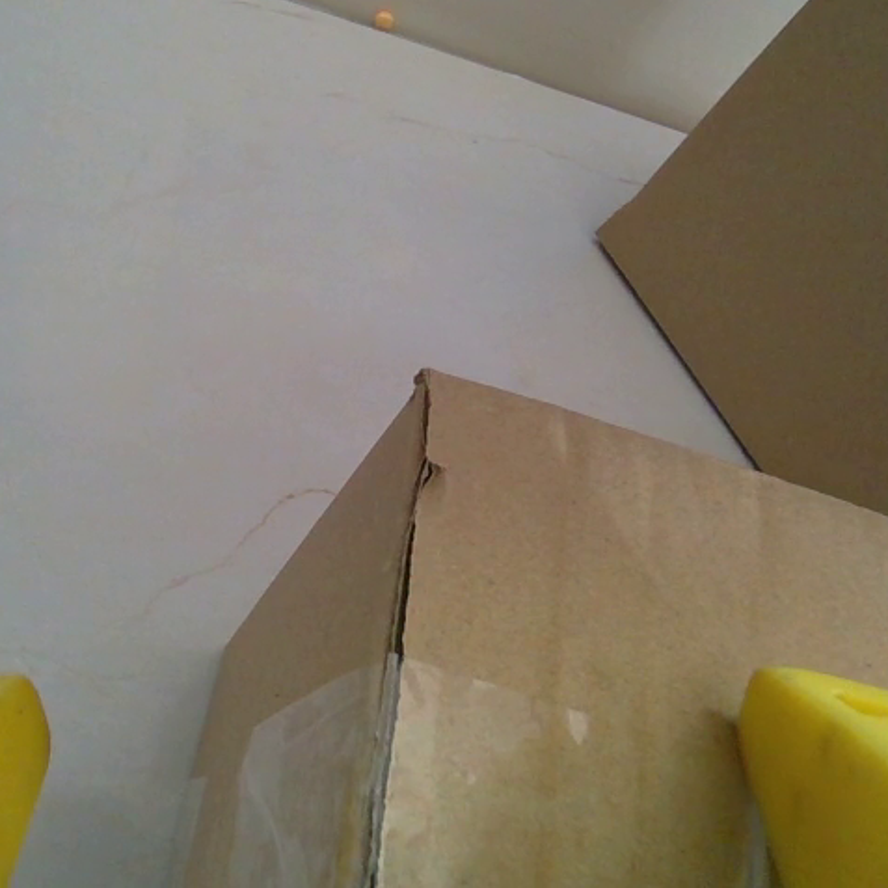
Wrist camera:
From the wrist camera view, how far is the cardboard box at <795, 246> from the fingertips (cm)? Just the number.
29.8

